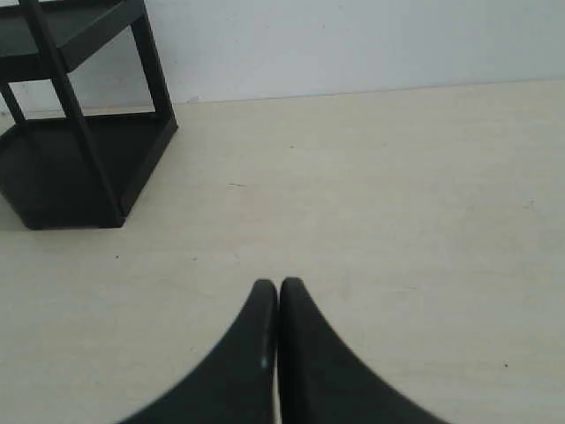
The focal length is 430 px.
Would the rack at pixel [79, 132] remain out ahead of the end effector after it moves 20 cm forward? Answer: yes
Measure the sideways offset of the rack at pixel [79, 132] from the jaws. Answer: left: 17.8 cm
